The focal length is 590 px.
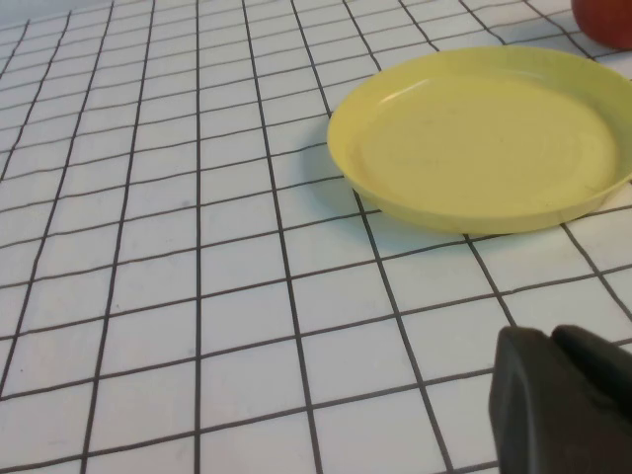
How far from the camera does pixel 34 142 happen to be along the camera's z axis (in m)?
0.47

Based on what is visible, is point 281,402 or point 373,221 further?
point 373,221

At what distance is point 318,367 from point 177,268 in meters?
0.11

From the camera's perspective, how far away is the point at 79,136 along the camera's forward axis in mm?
461

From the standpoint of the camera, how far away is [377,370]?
0.26 m

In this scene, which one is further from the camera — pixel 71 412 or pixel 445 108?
pixel 445 108

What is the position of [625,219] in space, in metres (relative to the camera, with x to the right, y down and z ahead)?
(0.158, -0.013, 0.304)

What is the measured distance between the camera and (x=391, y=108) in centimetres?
41.2

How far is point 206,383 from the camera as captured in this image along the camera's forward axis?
270mm

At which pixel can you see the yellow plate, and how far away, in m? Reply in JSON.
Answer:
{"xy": [484, 138], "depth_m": 0.369}

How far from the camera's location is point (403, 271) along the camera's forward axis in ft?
0.99

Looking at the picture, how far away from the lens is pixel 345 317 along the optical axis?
0.28 meters

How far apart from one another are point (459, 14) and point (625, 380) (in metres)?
0.48

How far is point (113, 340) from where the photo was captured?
29.8 centimetres

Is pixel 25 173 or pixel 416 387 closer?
pixel 416 387

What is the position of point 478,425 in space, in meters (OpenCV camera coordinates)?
(0.065, 0.071, 0.235)

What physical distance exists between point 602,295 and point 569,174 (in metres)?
0.09

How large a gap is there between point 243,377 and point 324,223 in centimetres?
10.7
